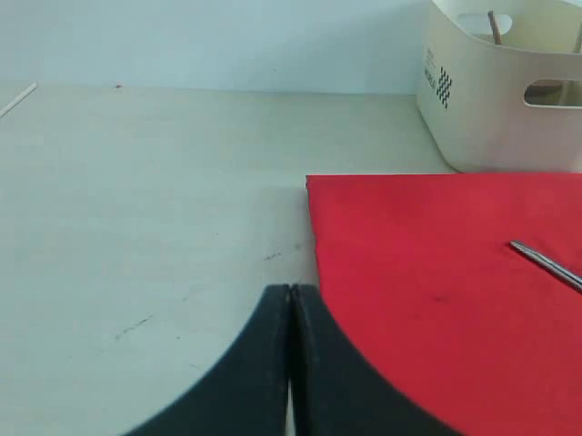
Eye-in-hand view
<question>Someone sees this photo directly on a screen. Which half, left or right, should they look at to find the small checkered label near [446, 82]?
A) left
B) right</question>
<answer>B) right</answer>
<question>Suppose the image is mirrored so that its top and bottom trade places. Is the small checkered label near [446, 82] then on the right or left side?
A) left
B) right</question>
<answer>B) right</answer>
<question>For a person standing where the camera is and facing the same way, which hand, right or left, is nearer to the red cloth near [471, 331]?
A) right
B) left</question>
<answer>A) right</answer>
